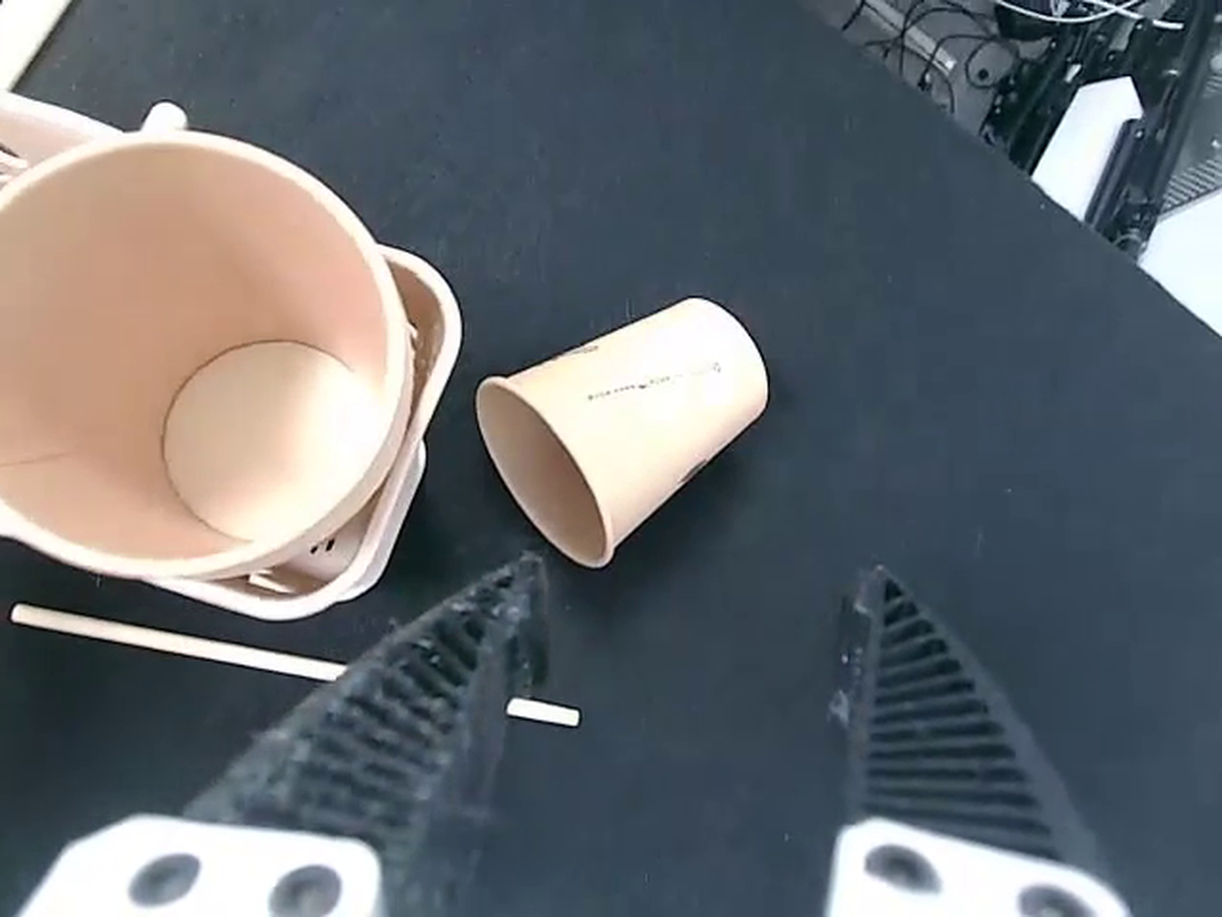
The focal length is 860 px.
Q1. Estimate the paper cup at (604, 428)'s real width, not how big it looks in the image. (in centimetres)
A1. 5.9

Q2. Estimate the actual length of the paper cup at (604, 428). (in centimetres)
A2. 10.1

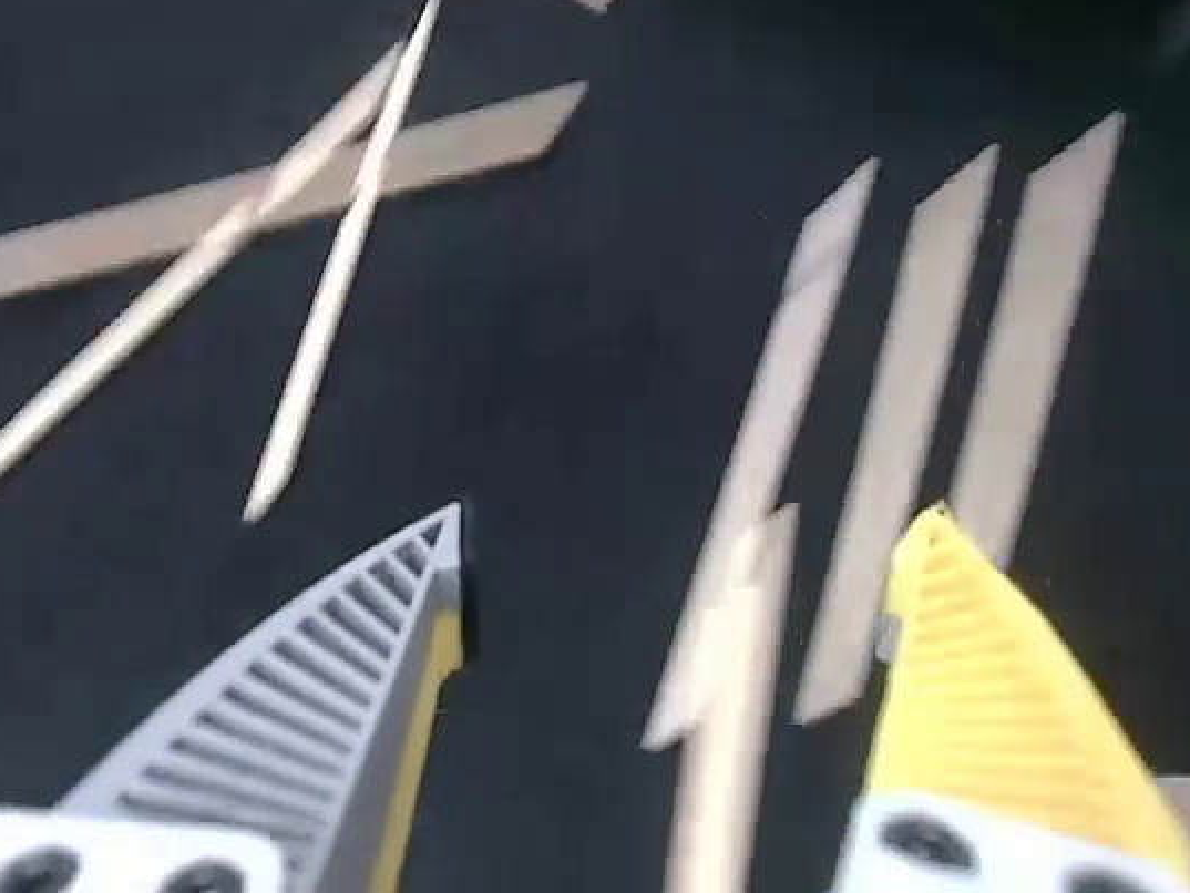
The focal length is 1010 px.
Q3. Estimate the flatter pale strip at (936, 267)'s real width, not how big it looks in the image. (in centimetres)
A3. 2.0

